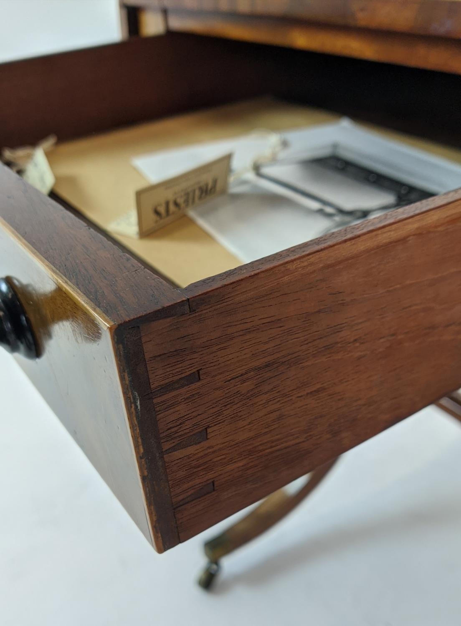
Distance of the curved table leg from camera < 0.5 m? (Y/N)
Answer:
N
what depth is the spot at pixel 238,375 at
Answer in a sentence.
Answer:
The depth is 0.660 m.
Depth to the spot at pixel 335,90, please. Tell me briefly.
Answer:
Estimated at 1.162 m.
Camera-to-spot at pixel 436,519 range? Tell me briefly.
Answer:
About 1.188 m from the camera.
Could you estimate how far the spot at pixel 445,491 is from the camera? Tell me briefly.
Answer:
Roughly 1.234 m from the viewpoint.
